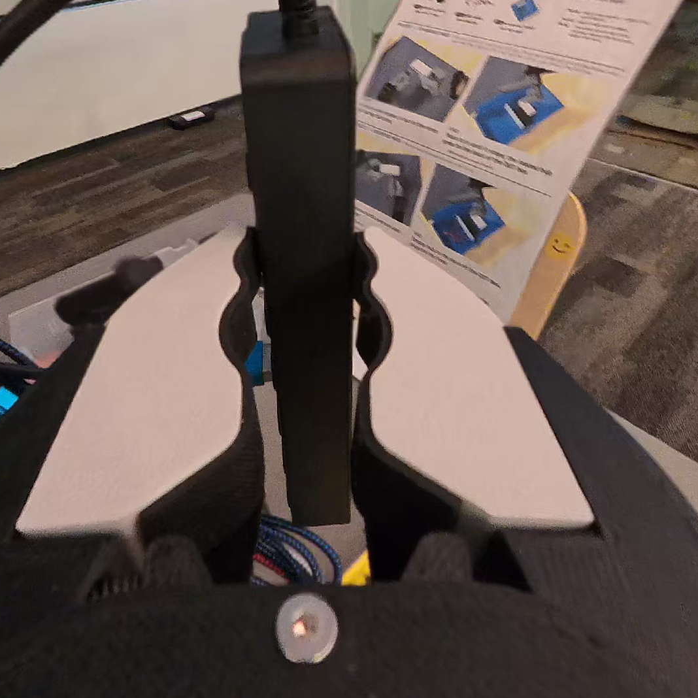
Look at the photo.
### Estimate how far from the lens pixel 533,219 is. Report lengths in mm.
approx. 492 mm

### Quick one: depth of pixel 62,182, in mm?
approx. 2603 mm

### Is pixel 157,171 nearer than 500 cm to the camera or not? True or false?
true

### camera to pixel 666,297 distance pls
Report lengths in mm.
approx. 1984 mm

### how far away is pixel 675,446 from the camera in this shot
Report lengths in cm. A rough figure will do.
approx. 156 cm

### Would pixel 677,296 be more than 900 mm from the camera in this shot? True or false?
true

